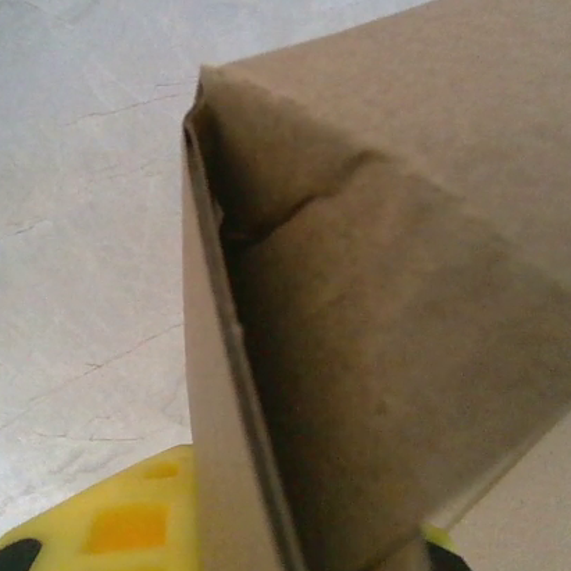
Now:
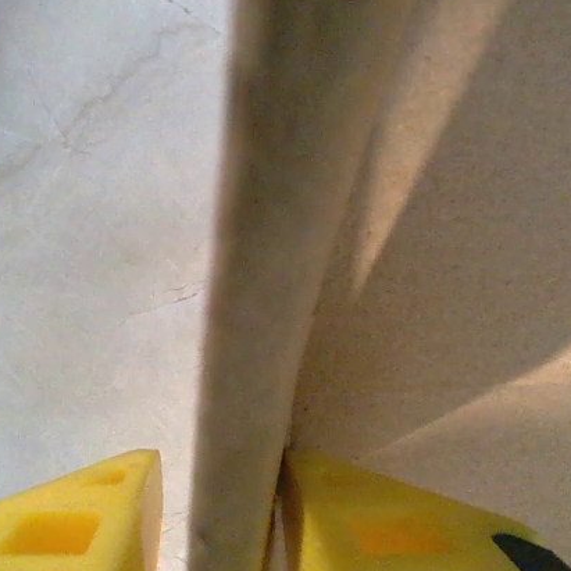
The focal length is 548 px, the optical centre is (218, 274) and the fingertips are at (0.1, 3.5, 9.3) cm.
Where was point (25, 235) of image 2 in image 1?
out of view
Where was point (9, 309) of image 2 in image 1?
out of view
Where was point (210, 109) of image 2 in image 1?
[34, 73]
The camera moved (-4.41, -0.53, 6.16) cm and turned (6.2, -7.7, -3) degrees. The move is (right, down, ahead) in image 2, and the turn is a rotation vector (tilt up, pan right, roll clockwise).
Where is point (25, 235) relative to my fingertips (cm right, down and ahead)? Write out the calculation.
Same point in image 1: out of view, so can't triangulate
Estimated depth ≈ 19.0 cm
Right of the camera = (x - centre x) × depth / focal length = (25 - 218) × 19.0 / 548 = -6.7 cm
Down from the camera = (y - centre y) × depth / focal length = (235 - 274) × 19.0 / 548 = -1.4 cm
From the fingertips = (right, down, depth) - fingertips = (-6.7, -1.4, 19.0) - (0.1, 3.5, 9.3) = (-6.8, -4.9, 9.7) cm
If I closed now, would that point be between the fingertips? no
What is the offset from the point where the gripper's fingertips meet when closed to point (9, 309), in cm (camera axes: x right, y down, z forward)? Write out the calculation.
Same point in image 1: out of view, so can't triangulate
Estimated depth ≈ 18.9 cm
Right of the camera = (x - centre x) × depth / focal length = (9 - 218) × 18.9 / 548 = -7.2 cm
Down from the camera = (y - centre y) × depth / focal length = (309 - 274) × 18.9 / 548 = 1.2 cm
From the fingertips = (right, down, depth) - fingertips = (-7.2, 1.2, 18.9) - (0.1, 3.5, 9.3) = (-7.3, -2.3, 9.6) cm
If I closed now, would that point be between the fingertips? no
